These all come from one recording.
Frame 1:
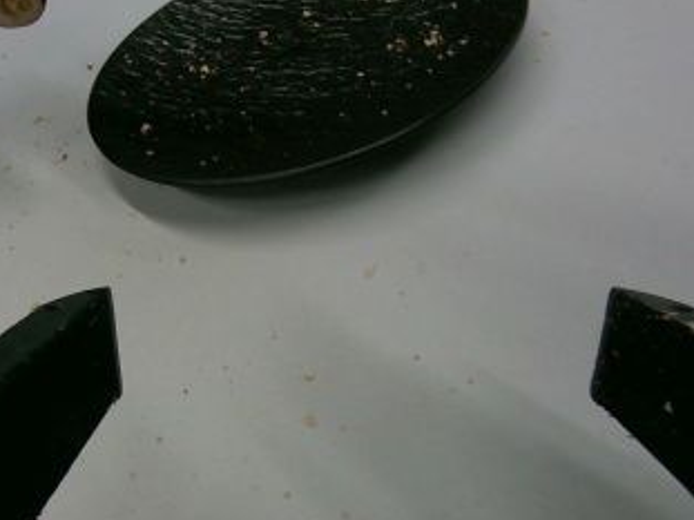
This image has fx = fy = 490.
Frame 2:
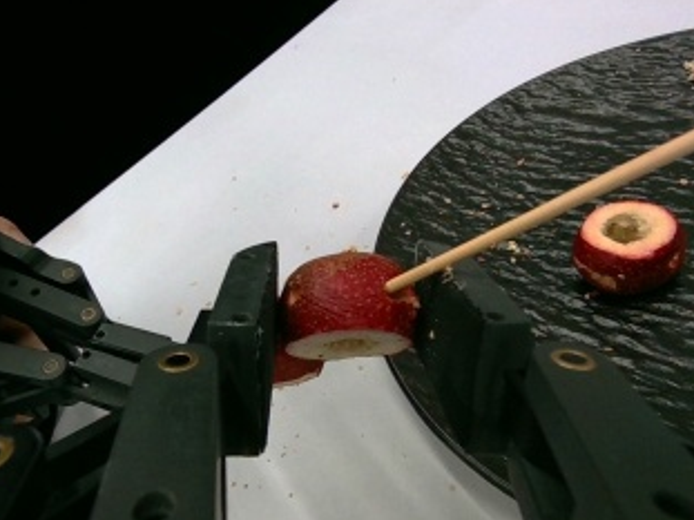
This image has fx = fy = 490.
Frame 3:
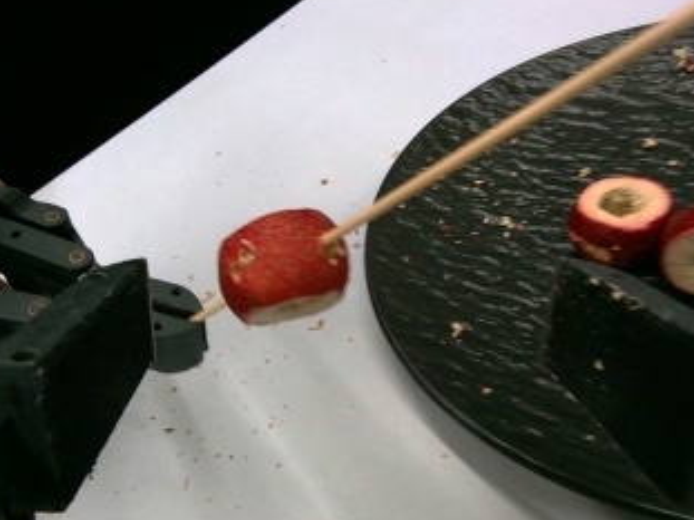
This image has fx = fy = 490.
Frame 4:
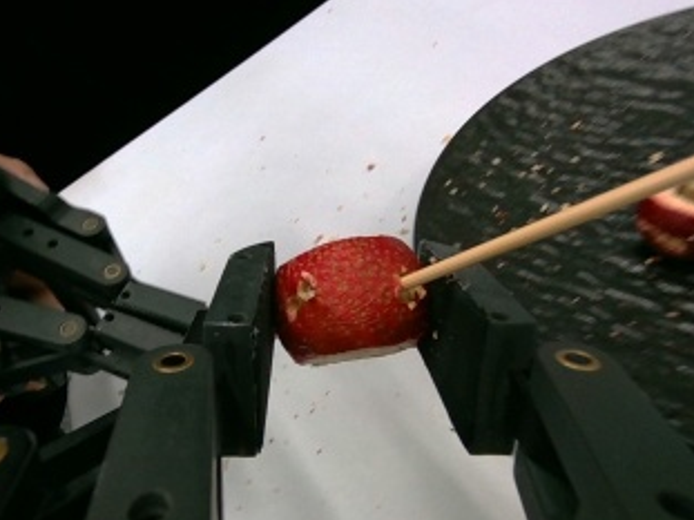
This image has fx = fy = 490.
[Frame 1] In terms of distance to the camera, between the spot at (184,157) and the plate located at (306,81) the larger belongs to the plate located at (306,81).
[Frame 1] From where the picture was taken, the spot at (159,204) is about 20.3 centimeters away.
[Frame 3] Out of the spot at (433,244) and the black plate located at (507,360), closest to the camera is the black plate located at (507,360).
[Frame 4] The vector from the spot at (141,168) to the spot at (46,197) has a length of 27.1 centimeters.
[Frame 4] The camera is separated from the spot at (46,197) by 15.2 centimeters.
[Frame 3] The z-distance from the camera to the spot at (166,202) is 33.6 centimeters.
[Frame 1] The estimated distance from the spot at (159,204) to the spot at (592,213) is 16.4 centimeters.
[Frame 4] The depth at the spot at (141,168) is 40.5 centimeters.
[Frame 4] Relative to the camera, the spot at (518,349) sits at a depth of 7.4 centimeters.
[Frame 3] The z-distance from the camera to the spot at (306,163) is 29.7 centimeters.
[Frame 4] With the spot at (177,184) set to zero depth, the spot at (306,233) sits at -10.0 centimeters.
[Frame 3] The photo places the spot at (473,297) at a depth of 17.8 centimeters.
